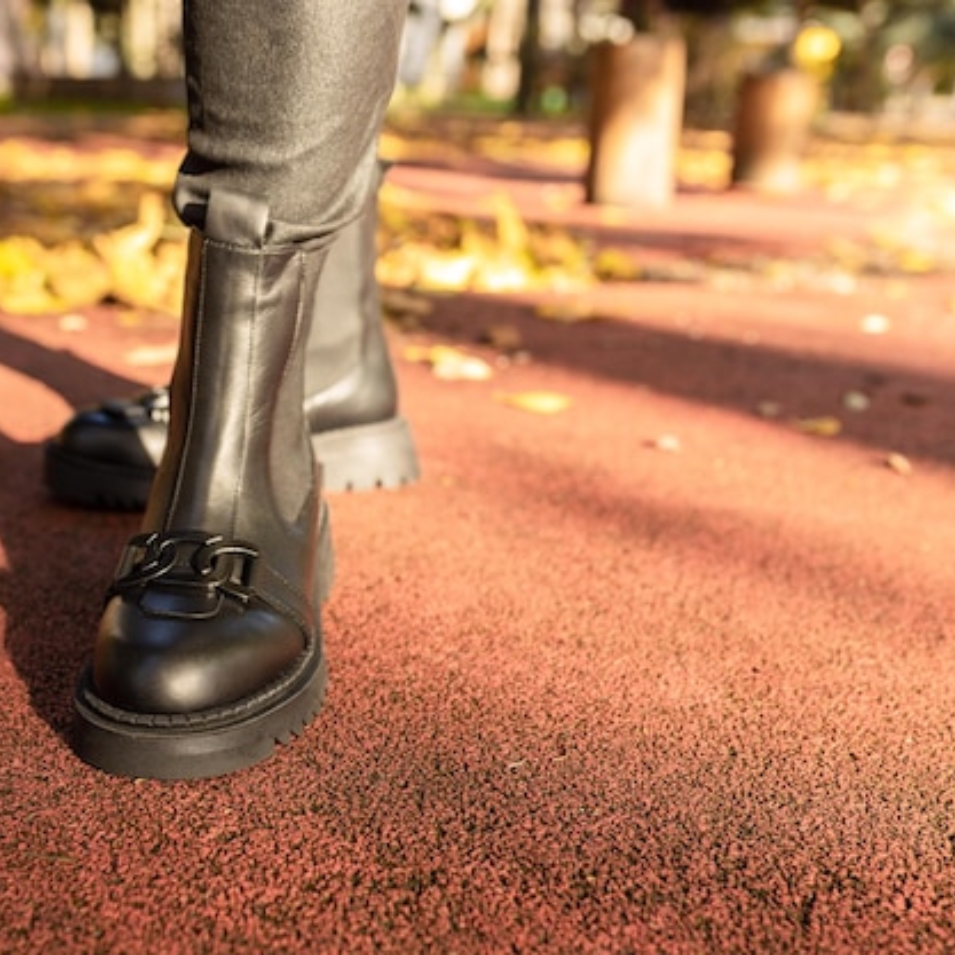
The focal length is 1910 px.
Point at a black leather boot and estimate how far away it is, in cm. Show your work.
Location: (221, 530)
Edge pixels: (184, 777), (266, 209)
Apparent size = sqrt((266 - 184)**2 + (777 - 209)**2) = 574 px
Real size ~ 28.3 cm
Distance = focal length * real size / apparent size = 1910 * 28.3 / 574 = 94.2 cm
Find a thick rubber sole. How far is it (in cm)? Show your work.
Location: (330, 450)
Edge pixels: (46, 486), (413, 454)
Apparent size = sqrt((413 - 46)**2 + (486 - 454)**2) = 368 px
Real size ~ 22.4 cm
Distance = focal length * real size / apparent size = 1910 * 22.4 / 368 = 116.3 cm
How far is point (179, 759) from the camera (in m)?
0.906
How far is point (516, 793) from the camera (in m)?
0.906
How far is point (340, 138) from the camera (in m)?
0.941
